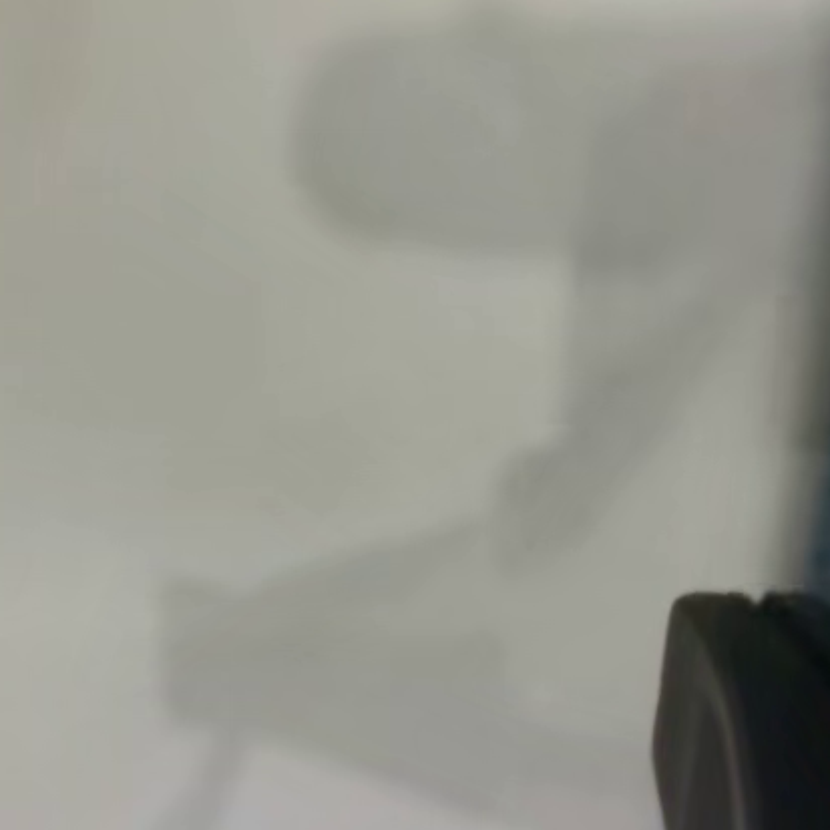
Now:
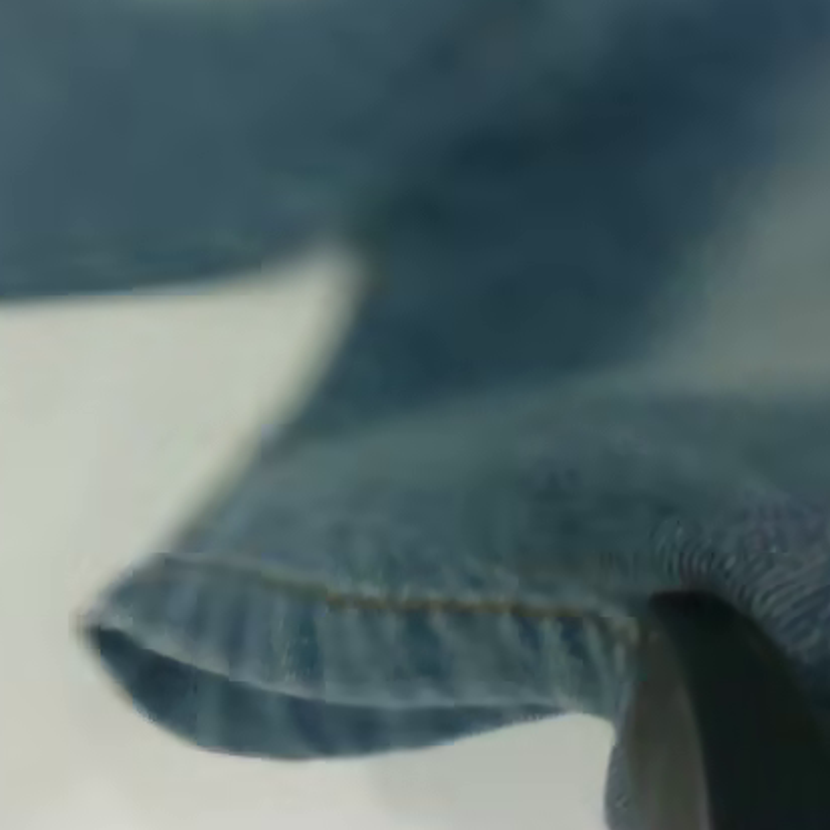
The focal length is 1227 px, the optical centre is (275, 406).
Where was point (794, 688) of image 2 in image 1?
on the gripper
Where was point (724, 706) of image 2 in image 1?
on the gripper
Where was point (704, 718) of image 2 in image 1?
on the gripper
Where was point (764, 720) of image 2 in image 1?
on the gripper
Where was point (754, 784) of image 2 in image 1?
on the gripper
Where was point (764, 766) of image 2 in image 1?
on the gripper
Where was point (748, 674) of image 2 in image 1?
on the gripper
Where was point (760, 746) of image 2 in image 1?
on the gripper
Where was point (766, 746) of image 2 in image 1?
on the gripper
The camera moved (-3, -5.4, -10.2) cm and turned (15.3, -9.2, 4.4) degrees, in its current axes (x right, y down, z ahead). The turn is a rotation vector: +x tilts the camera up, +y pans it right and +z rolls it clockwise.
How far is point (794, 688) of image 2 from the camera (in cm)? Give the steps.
In image 1: it moves with the camera, so can't triangulate
Depth ≈ 10.7 cm
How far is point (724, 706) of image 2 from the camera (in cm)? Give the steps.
In image 1: it moves with the camera, so can't triangulate
Depth ≈ 10.3 cm
